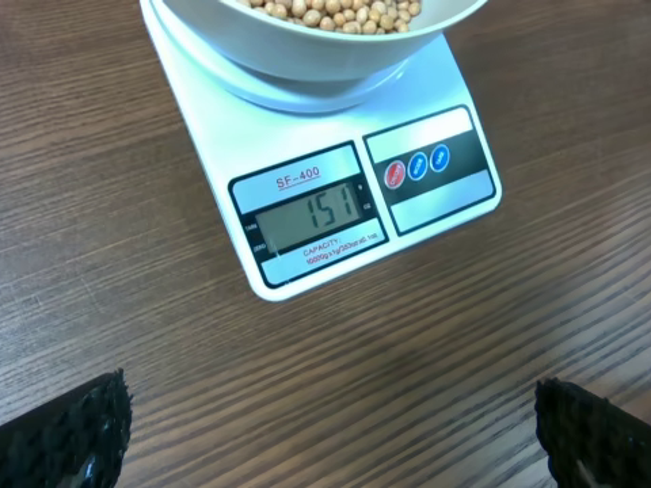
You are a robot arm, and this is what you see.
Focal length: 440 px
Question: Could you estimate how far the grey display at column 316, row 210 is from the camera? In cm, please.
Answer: 21.8

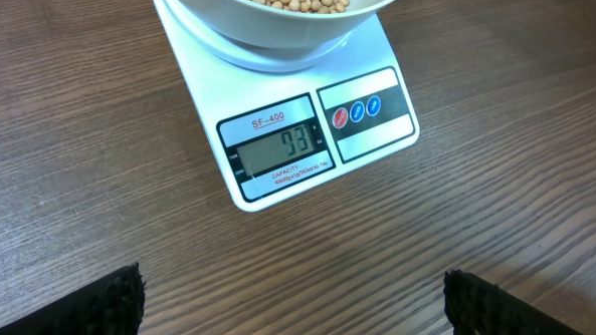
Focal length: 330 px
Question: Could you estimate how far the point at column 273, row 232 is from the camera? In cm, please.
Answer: 22.5

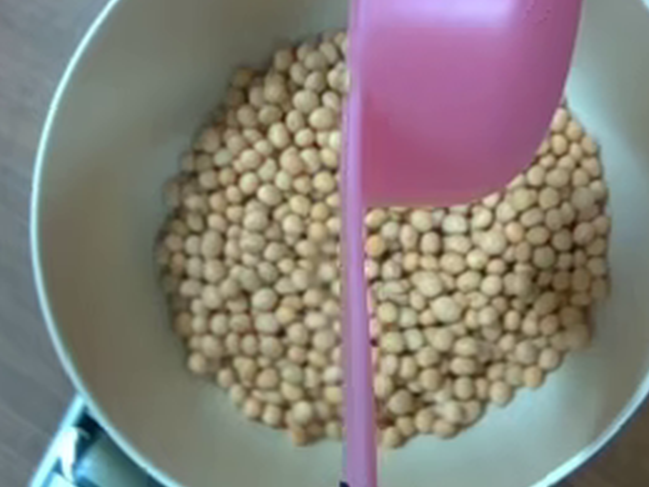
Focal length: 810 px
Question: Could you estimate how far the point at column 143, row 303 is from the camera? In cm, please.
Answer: 24.0

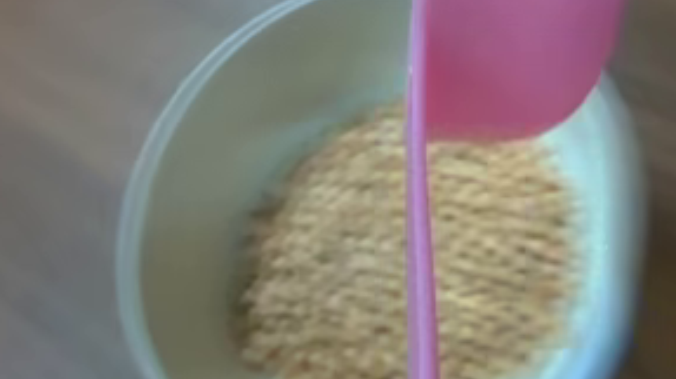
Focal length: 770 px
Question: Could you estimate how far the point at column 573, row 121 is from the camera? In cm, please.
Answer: 24.0

